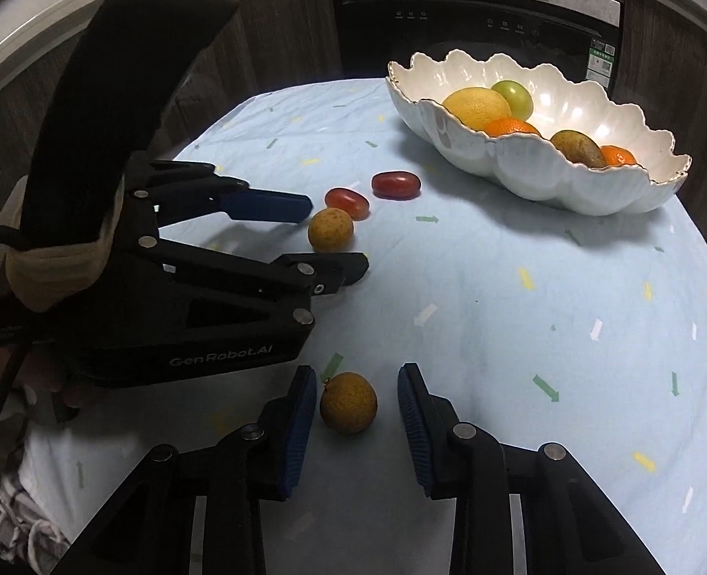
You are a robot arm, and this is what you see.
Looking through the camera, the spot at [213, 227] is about 204 mm away.
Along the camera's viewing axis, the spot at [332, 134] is 276 mm out.
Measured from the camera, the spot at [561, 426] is 99 mm away.
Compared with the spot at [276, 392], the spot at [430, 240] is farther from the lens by 49 mm.
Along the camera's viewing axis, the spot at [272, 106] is 355 mm out.
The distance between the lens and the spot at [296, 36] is 519 mm.
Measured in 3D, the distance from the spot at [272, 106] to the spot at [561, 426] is 444 mm.
